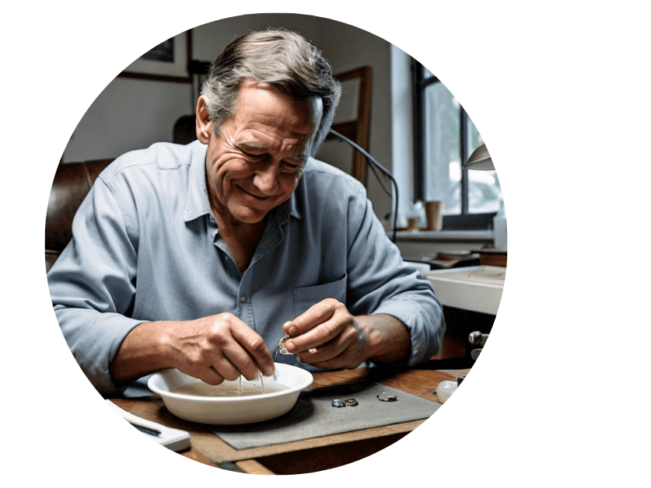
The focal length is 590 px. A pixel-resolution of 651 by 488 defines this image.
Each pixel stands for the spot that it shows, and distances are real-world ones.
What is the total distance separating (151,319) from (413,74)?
1154 millimetres

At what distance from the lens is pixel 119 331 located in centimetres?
76

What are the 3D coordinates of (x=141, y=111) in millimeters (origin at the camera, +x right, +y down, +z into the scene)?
(-442, -320, 1381)

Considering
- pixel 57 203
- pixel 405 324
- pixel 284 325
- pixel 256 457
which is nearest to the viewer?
pixel 256 457

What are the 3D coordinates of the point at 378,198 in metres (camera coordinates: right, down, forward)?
(0.14, -0.12, 1.62)

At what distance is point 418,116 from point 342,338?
3.61ft

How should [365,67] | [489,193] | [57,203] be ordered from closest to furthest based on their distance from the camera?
[57,203], [365,67], [489,193]

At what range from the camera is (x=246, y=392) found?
2.56ft

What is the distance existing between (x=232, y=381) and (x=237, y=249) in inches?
8.7

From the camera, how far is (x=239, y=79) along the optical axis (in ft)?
2.67

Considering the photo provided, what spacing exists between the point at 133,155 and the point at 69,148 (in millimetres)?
386

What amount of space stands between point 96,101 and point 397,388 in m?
0.99

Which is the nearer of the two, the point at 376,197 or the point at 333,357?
the point at 333,357

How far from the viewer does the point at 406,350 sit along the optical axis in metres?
0.93

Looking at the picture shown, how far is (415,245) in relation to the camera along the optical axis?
192 centimetres

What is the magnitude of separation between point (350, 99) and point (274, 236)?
629 mm

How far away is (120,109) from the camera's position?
1351 millimetres

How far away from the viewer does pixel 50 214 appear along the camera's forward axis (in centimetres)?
115

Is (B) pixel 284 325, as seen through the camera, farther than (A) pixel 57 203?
No

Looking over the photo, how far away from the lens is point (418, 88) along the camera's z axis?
67.6 inches

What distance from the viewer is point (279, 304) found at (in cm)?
93

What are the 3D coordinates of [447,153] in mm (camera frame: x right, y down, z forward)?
(400, -298, 1968)
